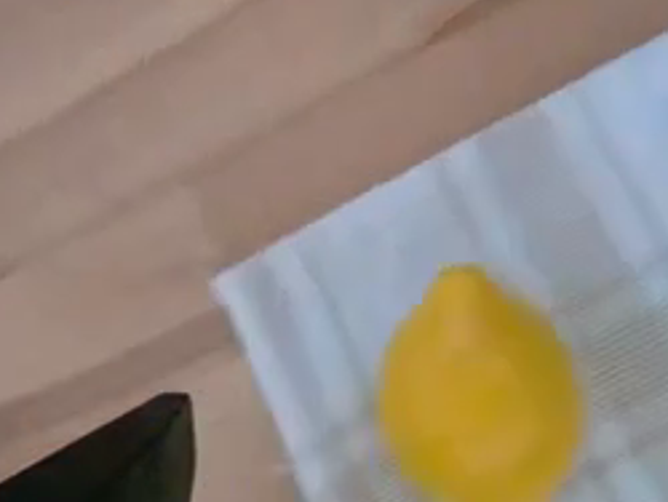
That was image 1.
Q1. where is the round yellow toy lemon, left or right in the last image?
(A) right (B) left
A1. (A)

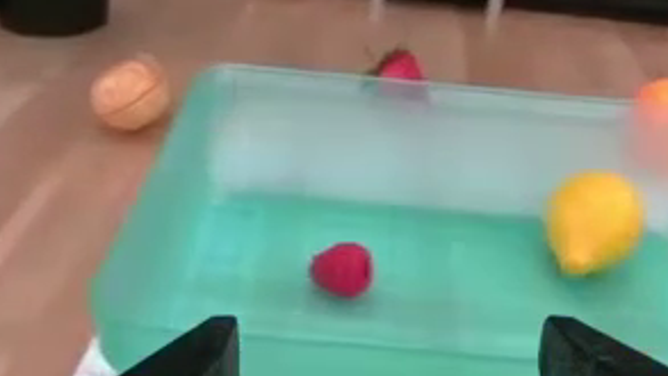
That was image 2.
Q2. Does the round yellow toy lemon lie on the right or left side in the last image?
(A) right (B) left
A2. (A)

